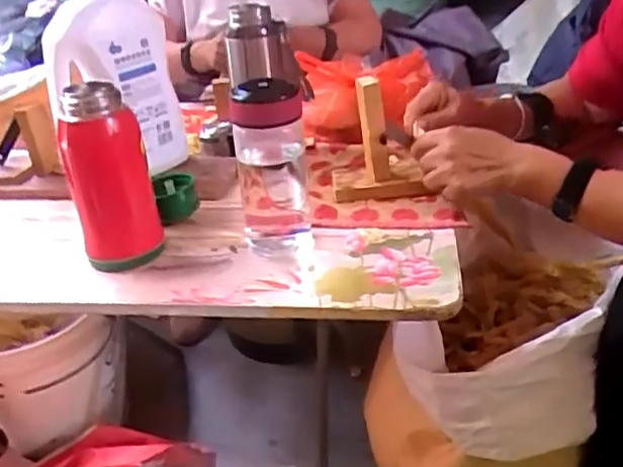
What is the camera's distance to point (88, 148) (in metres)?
0.64

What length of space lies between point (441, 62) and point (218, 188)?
0.84 metres

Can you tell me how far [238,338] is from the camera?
1.36m

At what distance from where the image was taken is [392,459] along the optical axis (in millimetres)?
826

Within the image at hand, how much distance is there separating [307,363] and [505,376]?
717mm

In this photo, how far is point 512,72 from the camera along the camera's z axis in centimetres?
197.3

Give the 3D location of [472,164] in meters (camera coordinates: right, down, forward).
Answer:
(0.167, -0.072, 0.657)

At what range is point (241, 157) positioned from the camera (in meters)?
0.66

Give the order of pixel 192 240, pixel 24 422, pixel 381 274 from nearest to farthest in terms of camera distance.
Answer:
pixel 381 274
pixel 192 240
pixel 24 422

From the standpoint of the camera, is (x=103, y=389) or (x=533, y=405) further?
(x=103, y=389)

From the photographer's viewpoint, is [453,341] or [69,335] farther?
[69,335]

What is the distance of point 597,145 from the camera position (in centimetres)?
86.4

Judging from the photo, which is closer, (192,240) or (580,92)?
(192,240)

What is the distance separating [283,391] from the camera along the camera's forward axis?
4.189 feet

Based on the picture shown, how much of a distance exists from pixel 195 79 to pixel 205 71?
4.15 inches

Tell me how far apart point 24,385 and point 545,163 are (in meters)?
0.85

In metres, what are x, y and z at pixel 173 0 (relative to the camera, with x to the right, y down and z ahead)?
(-0.406, -0.686, 1.865)

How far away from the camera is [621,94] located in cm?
86.8

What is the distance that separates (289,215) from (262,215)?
0.04 m

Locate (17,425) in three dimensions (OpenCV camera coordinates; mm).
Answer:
(-479, 313, 1034)

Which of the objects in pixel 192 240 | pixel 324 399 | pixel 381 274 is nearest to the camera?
pixel 381 274

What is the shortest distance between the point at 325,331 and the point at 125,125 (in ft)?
2.42

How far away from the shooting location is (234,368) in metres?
1.36
